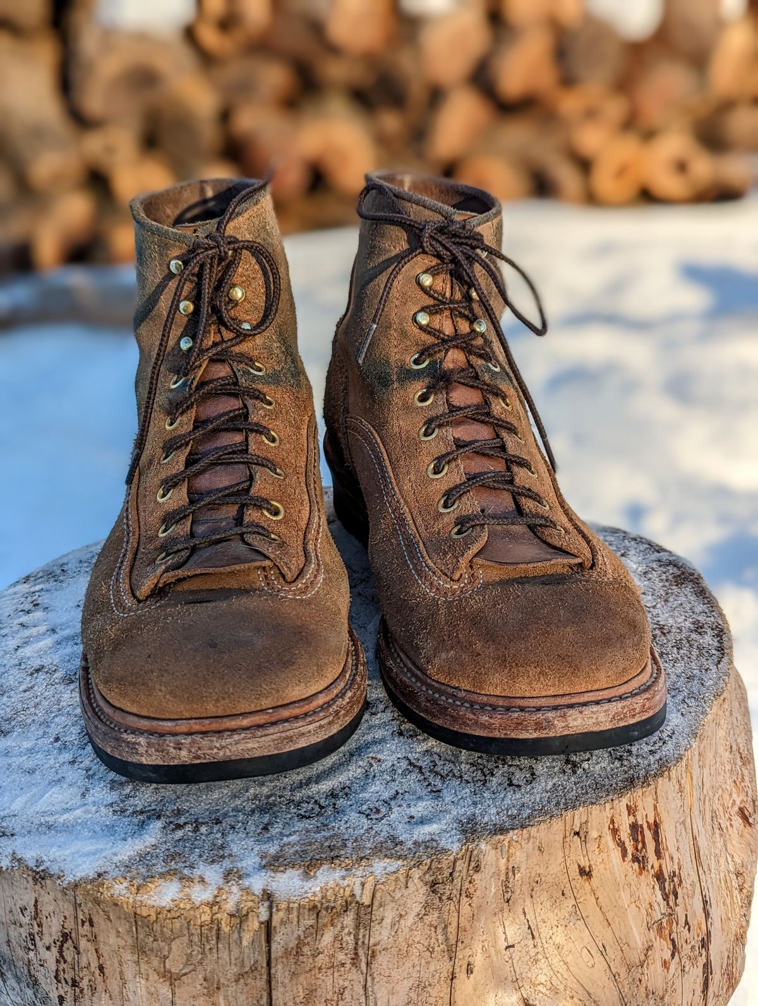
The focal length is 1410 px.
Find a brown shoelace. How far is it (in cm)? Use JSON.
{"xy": [215, 309], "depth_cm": 67.6}
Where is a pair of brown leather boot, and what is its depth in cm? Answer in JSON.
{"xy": [403, 486], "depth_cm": 67.4}
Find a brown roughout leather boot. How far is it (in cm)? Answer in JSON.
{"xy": [216, 517], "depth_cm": 64.3}
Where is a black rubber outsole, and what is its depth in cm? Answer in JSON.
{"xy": [529, 743], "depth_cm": 59.0}
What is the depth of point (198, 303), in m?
0.676
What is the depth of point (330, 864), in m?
0.557
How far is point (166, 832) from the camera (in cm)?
57.0
